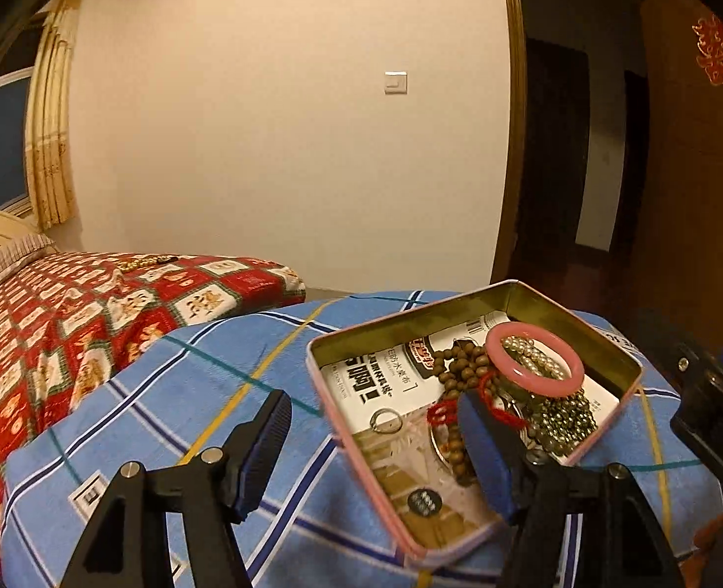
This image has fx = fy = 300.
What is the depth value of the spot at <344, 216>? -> 127.9 centimetres.
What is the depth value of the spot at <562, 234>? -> 238.6 centimetres.
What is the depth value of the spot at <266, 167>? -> 125.8 centimetres.
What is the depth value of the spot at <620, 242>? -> 216.9 centimetres.
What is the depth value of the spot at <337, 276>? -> 142.7 centimetres.
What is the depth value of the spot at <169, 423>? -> 17.2 centimetres.
